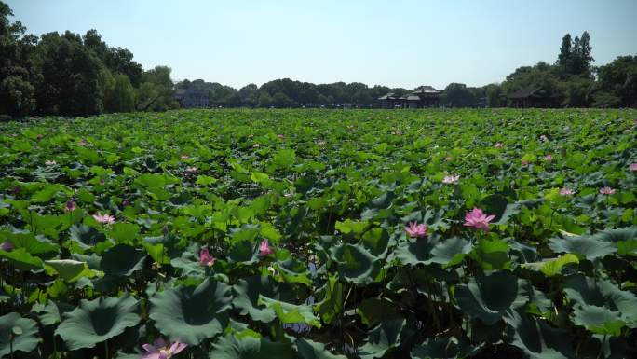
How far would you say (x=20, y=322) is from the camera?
1.29 metres

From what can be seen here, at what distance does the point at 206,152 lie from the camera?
21.0 feet

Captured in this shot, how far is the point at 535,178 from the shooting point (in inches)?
163

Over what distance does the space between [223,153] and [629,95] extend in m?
46.1

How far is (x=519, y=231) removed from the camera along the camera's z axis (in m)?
2.53

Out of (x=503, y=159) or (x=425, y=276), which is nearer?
(x=425, y=276)

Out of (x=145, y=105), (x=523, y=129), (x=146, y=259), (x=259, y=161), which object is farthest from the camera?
(x=145, y=105)

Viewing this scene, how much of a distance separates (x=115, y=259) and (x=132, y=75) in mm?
51634

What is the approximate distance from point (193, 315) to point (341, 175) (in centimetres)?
342

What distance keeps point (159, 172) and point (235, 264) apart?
4459mm

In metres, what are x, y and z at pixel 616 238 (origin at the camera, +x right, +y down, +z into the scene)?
(1.33, 0.26, 1.90)

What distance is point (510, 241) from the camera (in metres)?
1.99

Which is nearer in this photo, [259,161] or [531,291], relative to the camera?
[531,291]

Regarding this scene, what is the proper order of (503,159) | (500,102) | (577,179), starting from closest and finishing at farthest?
(577,179)
(503,159)
(500,102)

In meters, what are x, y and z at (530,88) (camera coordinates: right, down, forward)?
(26.09, -11.24, 52.16)

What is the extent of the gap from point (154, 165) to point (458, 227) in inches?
180

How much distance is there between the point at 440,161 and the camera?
5.56m

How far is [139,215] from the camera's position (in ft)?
8.87

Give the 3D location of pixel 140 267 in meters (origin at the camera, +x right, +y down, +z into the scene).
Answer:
(-0.73, 0.36, 1.74)

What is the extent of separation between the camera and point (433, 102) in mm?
59469

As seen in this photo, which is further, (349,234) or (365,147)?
(365,147)

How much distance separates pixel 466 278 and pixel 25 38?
2716 centimetres

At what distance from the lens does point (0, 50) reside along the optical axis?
19.7 meters
